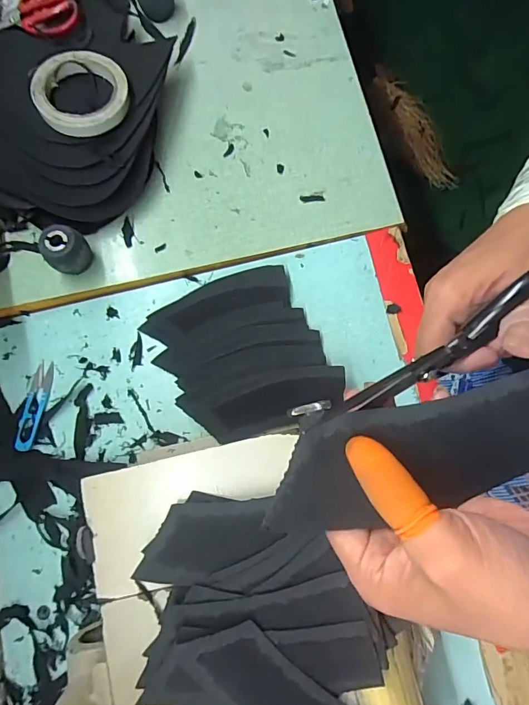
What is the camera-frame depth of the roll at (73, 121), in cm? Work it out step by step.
Opposite edges: (30, 94), (129, 94)
Real span parallel to the image plane ~ 11.3 cm
Span in pixels = 129 - 30 = 99 px
Focal length ~ 410 px
Distance from the camera = focal length * real span / span in pixels = 410 * 11.3 / 99 = 46.8 cm
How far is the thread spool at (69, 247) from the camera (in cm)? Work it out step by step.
Opposite edges: (38, 250), (92, 250)
Real span parallel to the image plane ~ 6.1 cm
Span in pixels = 92 - 38 = 54 px
Distance from the camera = focal length * real span / span in pixels = 410 * 6.1 / 54 = 46.3 cm
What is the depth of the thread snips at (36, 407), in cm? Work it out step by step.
Opposite edges: (49, 364), (22, 452)
Real span parallel to the image plane ~ 10.6 cm
Span in pixels = sqrt((49 - 22)**2 + (452 - 364)**2) = 92 px
Distance from the camera = focal length * real span / span in pixels = 410 * 10.6 / 92 = 47.2 cm
